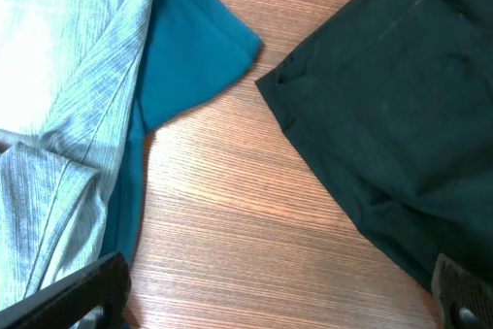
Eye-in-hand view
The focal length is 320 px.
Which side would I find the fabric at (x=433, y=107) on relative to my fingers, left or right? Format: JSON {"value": "right"}
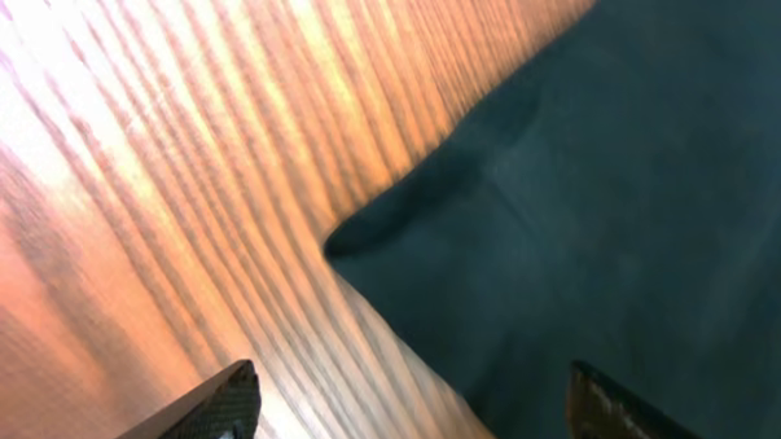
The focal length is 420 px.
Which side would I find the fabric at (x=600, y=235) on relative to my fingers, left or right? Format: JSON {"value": "right"}
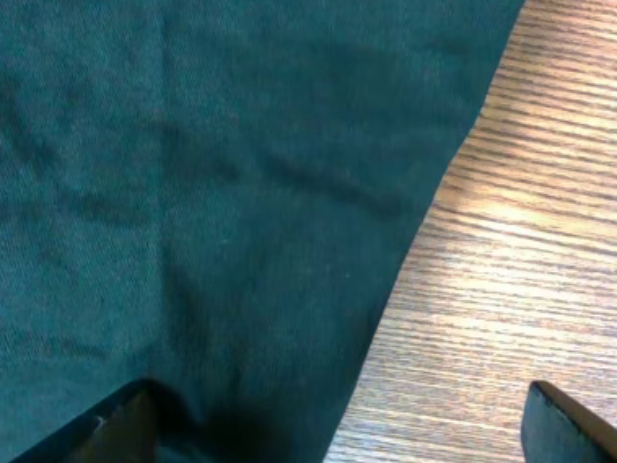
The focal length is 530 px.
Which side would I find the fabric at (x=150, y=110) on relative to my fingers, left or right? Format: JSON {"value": "left"}
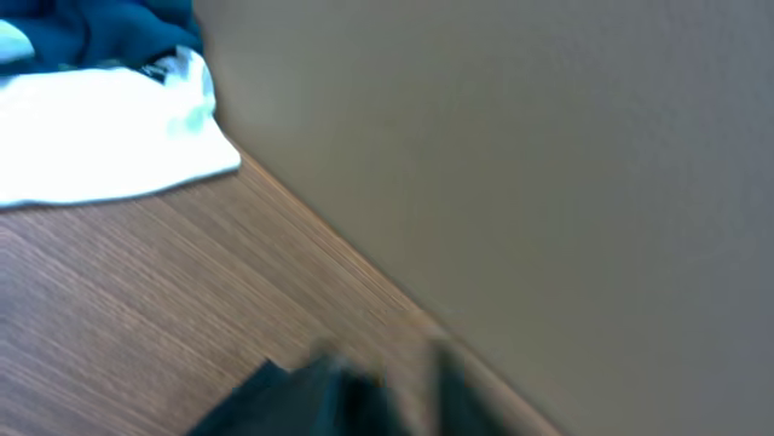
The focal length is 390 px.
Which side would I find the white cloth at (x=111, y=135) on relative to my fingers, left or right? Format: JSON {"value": "left"}
